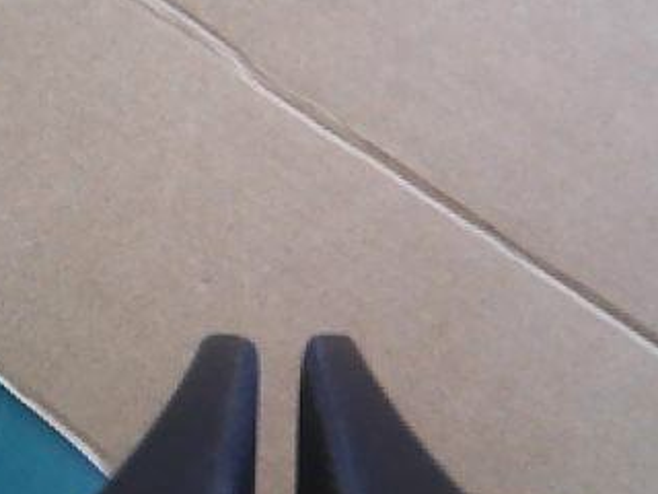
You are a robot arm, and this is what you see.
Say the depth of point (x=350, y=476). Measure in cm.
It's 8.9 cm away.
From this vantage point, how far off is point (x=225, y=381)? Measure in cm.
Estimated at 10.5 cm.
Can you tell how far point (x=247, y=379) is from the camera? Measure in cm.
Depth: 10.6 cm.
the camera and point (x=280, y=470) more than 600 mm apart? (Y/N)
N.
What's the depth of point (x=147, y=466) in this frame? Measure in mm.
That's 89 mm.
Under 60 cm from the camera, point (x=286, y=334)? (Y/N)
Y.
